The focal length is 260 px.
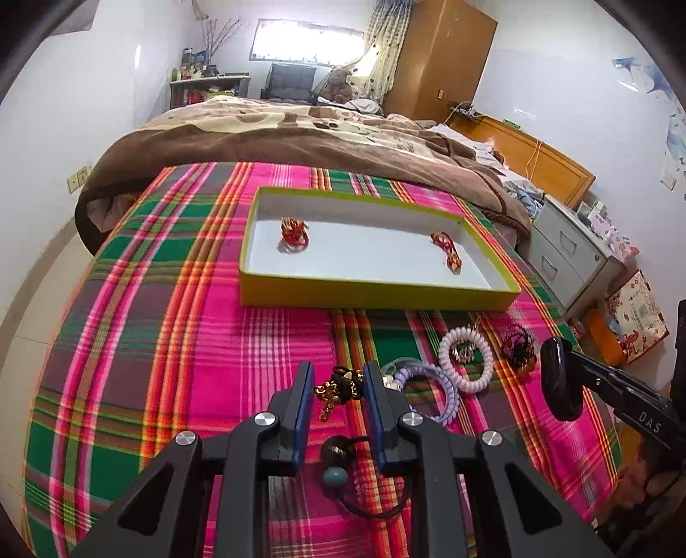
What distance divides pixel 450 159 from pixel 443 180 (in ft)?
1.561

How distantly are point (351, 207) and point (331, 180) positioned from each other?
0.121 meters

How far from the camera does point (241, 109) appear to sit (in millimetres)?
905

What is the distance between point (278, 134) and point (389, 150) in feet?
1.390

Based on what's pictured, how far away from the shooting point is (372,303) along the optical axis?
0.211 metres

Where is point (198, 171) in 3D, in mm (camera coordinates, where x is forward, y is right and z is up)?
(339, -224, 205)

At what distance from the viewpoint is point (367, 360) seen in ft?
0.605

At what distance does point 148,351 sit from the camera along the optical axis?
14.4 cm

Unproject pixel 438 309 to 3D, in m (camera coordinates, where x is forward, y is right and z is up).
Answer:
(0.234, 0.092, -0.009)

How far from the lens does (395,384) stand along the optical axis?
0.162 metres

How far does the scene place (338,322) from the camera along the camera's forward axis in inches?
7.96

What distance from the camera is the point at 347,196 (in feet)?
0.972

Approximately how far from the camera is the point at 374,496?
4.68 inches

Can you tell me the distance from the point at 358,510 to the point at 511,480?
3.92 inches

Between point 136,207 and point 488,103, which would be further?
point 488,103

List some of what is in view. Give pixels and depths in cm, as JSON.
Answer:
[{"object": "shallow yellow-green tray", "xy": [377, 296], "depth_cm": 20.5}, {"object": "bright plaid blanket", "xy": [180, 326], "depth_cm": 16.4}]

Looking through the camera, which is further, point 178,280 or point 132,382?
point 178,280

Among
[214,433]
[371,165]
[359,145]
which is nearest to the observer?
[214,433]
